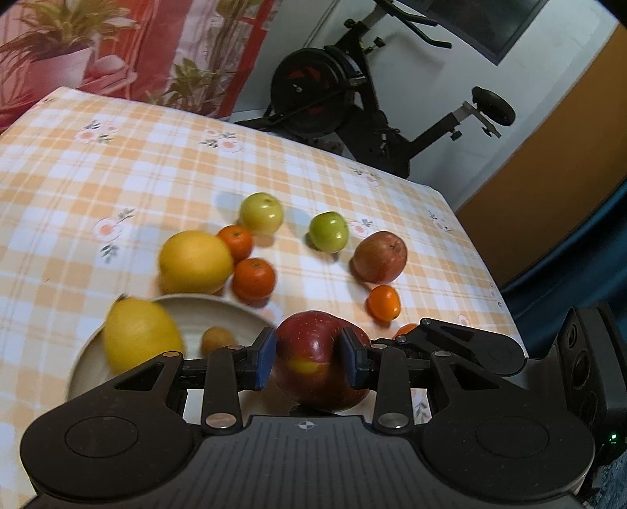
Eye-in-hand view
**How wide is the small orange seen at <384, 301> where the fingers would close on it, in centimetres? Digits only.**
3.9

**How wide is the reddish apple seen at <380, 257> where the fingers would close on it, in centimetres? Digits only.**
7.1

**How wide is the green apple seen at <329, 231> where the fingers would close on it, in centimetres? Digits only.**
4.9

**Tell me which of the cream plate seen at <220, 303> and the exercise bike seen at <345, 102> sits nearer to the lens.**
cream plate

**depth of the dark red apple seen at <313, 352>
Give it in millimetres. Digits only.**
145

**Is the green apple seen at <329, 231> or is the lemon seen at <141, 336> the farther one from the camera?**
green apple

